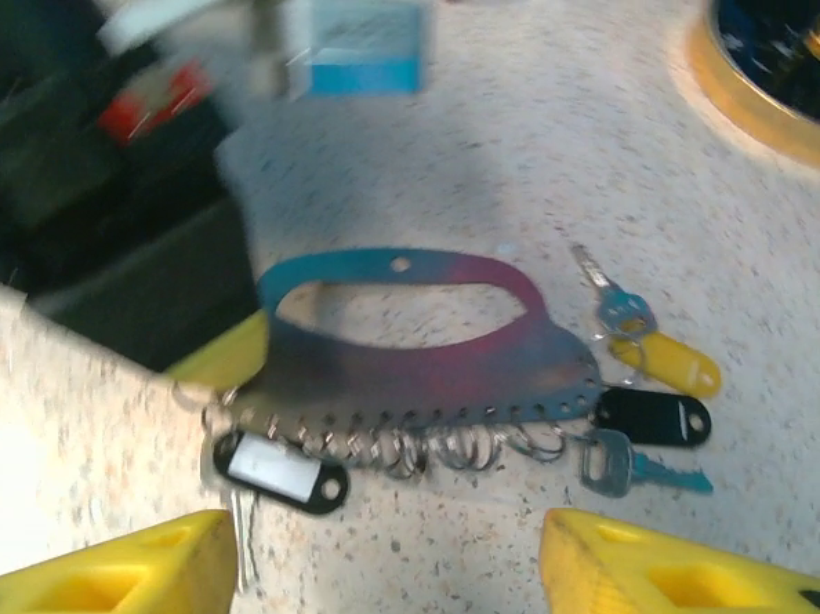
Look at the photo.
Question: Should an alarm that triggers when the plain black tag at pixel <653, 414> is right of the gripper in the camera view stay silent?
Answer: no

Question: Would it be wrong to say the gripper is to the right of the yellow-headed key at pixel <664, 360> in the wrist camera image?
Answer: yes

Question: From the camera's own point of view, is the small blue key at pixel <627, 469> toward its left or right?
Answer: right

